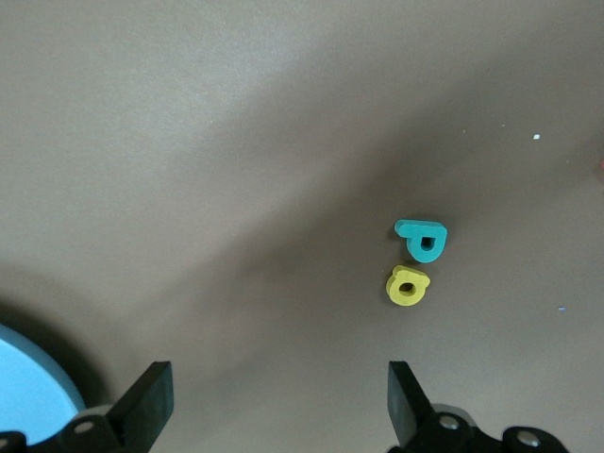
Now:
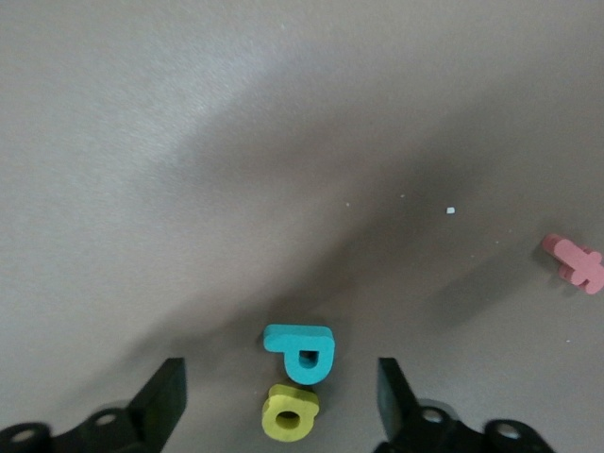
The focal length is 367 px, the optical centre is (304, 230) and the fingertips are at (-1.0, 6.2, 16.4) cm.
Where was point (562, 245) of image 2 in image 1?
out of view
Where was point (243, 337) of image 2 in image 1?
[380, 228]
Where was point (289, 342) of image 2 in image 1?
[415, 230]
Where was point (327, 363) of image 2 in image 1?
[440, 247]
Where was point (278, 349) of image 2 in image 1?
[407, 236]
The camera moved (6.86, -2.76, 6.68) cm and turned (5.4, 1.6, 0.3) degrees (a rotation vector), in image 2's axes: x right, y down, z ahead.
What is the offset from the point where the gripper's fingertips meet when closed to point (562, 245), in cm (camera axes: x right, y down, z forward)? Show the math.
Match in image 1: out of view, so can't triangulate
Depth by eye ≈ 15.9 cm
Right of the camera = (x - centre x) · depth / focal length = (562 - 304) · 15.9 / 367 = 11.2 cm
Down from the camera = (y - centre y) · depth / focal length = (245 - 230) · 15.9 / 367 = 0.6 cm
From the fingertips = (right, down, depth) - fingertips = (11.2, 0.6, 15.9) - (-1.0, 6.2, 16.4) = (12.2, -5.6, -0.5) cm
If I closed now, would that point be between the fingertips? no
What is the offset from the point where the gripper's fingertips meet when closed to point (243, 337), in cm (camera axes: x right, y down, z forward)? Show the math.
Match in image 1: (380, 228)
Lens distortion: small
With the camera's turn undone = (380, 228) rotated by (-5.4, -1.6, -0.3) degrees = (370, 262)
Disparity in x = 370 - 243 = 127 px
Pixels from centre = 370 - 304 = 66 px
Depth = (focal length · move right - pixels from centre · move ahead) / disparity = (367 · 6.86 - 66 · 6.68) / 127 = (2517.62 - 440.88) / 127 = 2076.74 / 127 = 16.4 cm
Right of the camera = (x - centre x) · depth / focal length = (243 - 304) · 16.4 / 367 = -2.7 cm
Down from the camera = (y - centre y) · depth / focal length = (337 - 230) · 16.4 / 367 = 4.8 cm
From the fingertips = (right, down, depth) - fingertips = (-2.7, 4.8, 16.4) - (-1.0, 6.2, 16.4) = (-1.7, -1.4, 0.0) cm
If I closed now, would that point be between the fingertips? maybe
